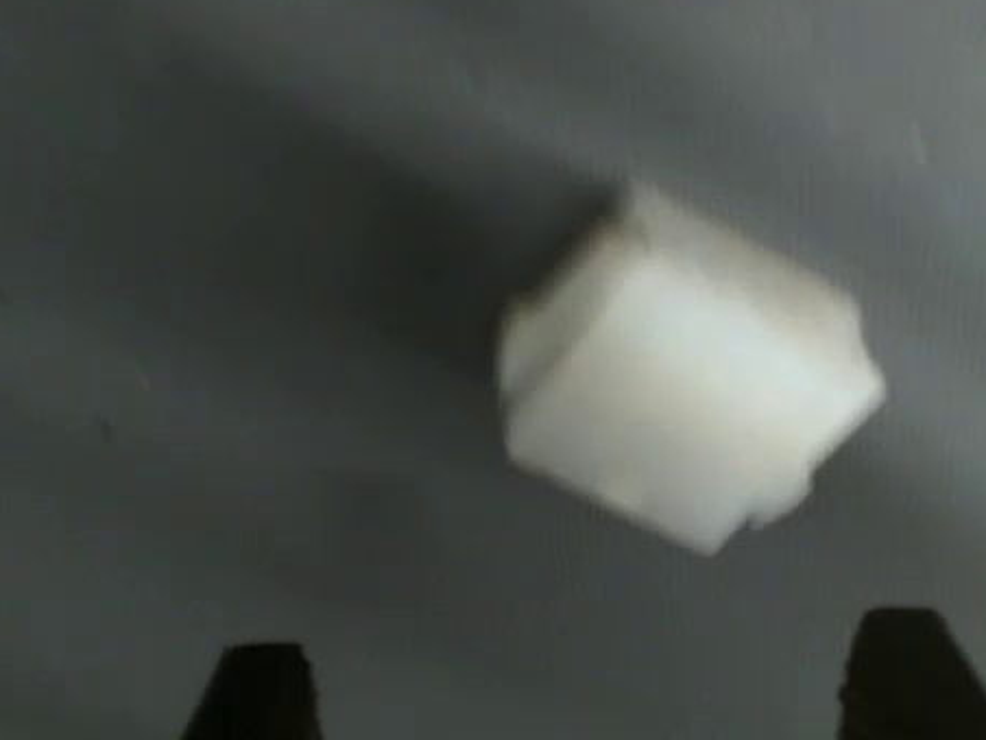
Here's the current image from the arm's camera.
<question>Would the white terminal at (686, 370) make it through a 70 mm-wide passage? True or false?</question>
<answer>True</answer>
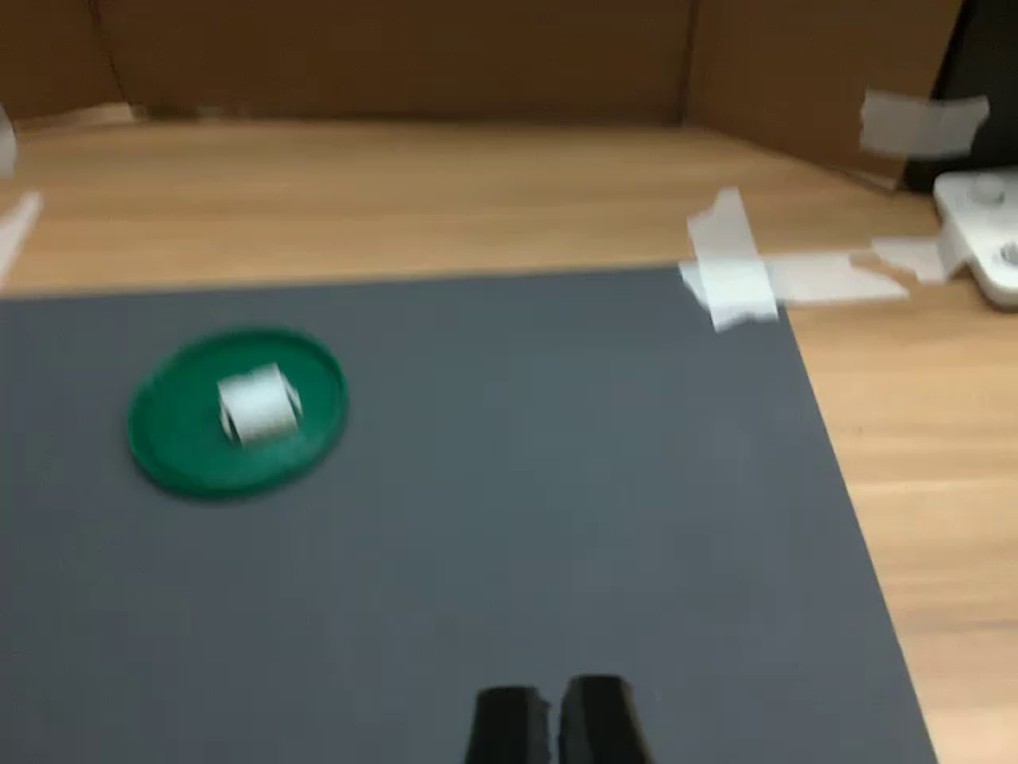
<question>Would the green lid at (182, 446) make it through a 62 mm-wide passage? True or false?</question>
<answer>False</answer>
